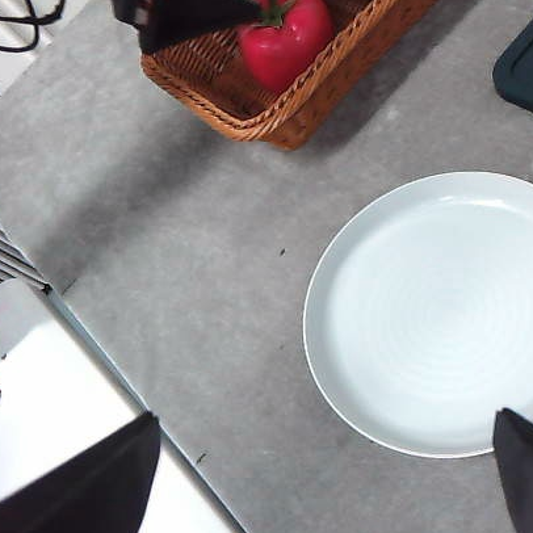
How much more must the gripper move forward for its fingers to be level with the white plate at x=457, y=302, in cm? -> Around 23.7 cm forward.
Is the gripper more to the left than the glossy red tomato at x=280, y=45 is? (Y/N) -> N
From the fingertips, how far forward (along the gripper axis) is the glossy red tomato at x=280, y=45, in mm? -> 374 mm more.
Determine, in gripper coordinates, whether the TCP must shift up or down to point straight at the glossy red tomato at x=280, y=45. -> You'd move up.
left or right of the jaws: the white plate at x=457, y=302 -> Right, as far as I can tell.
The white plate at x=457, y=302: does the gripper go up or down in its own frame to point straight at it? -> The gripper should go down.
